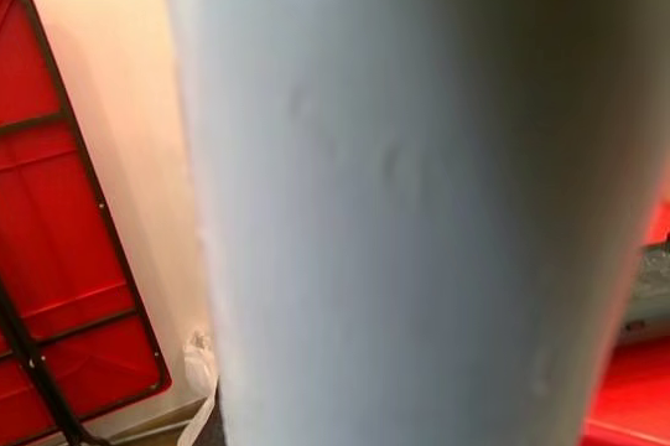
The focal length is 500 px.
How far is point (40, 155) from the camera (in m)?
0.82
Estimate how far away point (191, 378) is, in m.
1.04
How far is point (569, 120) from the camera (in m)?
0.04
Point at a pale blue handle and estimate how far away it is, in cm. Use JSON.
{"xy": [373, 278], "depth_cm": 4.5}
